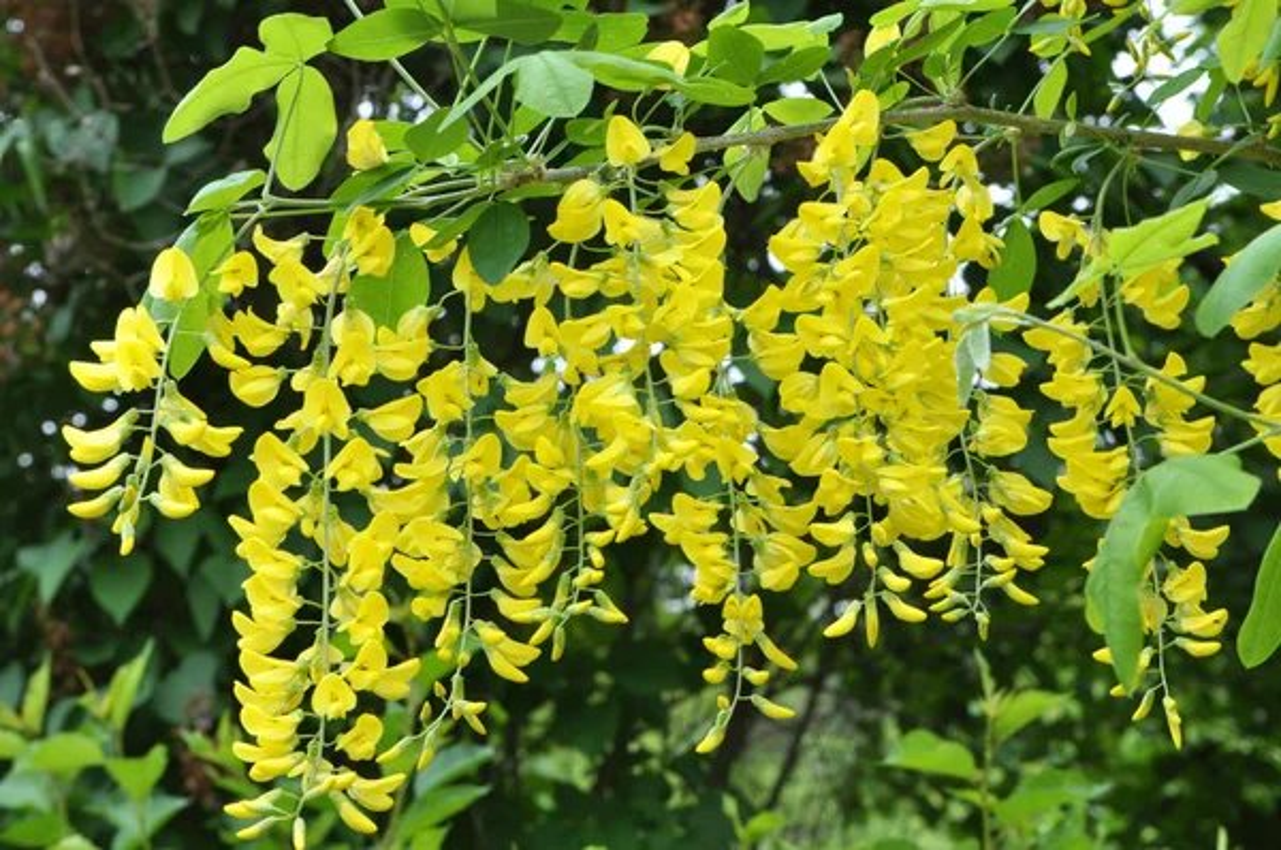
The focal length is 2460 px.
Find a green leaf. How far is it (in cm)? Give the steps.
Position in the image: (1147, 534)
Edges: (1104, 637), (1207, 455)
Size in the image = sqrt((1207 - 1104)**2 + (637 - 455)**2) = 209 px
Real size ~ 6.1 cm
Distance from the camera = focal length * real size / size in the image = 2460 * 6.1 / 209 = 71.8 cm
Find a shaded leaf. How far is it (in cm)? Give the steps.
Position in the image: (227, 90)
Edges: (165, 131), (280, 56)
Size in the image = sqrt((280 - 165)**2 + (131 - 56)**2) = 137 px
Real size ~ 4.9 cm
Distance from the camera = focal length * real size / size in the image = 2460 * 4.9 / 137 = 88.0 cm
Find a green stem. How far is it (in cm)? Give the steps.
Position in the image: (1139, 368)
Edges: (993, 308), (1279, 428)
Size in the image = sqrt((1279 - 993)**2 + (428 - 308)**2) = 310 px
Real size ~ 9.9 cm
Distance from the camera = focal length * real size / size in the image = 2460 * 9.9 / 310 = 78.6 cm
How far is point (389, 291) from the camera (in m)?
0.891
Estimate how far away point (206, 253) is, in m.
0.865
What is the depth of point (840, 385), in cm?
84.0
